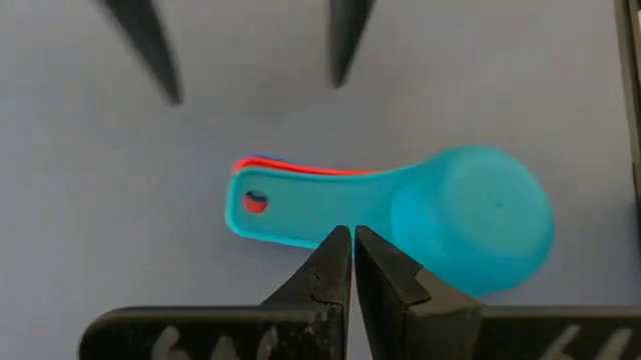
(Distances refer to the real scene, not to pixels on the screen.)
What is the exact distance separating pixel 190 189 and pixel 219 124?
3.6 cm

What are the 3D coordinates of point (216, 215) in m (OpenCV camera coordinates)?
(-0.049, 0.015, 0.148)

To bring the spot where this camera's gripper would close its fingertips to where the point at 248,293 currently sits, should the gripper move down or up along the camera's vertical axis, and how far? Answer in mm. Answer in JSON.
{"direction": "down", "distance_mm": 29}

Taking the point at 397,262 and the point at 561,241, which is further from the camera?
the point at 561,241

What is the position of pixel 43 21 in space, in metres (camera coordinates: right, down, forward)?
(-0.144, -0.084, 0.166)

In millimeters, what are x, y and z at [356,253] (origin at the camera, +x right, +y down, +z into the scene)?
(9, 20, 93)

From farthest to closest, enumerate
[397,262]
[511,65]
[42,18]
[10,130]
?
[511,65] > [42,18] > [10,130] > [397,262]

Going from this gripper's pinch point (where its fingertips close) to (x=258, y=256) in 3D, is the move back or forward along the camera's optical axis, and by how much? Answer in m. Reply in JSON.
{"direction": "forward", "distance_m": 0.036}

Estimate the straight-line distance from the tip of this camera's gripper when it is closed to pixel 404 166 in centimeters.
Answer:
7.4

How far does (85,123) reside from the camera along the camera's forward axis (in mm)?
152

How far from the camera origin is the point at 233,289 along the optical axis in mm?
140

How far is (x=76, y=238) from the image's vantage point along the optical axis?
137 mm

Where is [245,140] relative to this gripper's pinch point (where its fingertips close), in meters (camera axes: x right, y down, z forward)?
(-0.049, -0.040, 0.052)

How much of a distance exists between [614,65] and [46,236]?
1.120 feet

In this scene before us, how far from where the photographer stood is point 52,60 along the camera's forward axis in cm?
16.0

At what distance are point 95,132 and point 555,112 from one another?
0.255 metres

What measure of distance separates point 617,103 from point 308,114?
0.201 meters

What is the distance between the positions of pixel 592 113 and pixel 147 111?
259mm

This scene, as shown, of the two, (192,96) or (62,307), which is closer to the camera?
(62,307)

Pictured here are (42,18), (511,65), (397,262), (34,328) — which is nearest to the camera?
(397,262)

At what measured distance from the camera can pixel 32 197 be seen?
139 mm

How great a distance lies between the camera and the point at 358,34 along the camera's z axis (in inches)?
4.95

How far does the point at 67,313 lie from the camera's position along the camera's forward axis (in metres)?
0.128

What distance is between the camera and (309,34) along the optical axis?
0.188 metres

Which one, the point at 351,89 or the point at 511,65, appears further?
the point at 511,65

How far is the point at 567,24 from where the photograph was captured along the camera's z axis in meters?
0.226

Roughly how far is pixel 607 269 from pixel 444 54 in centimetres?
14.8
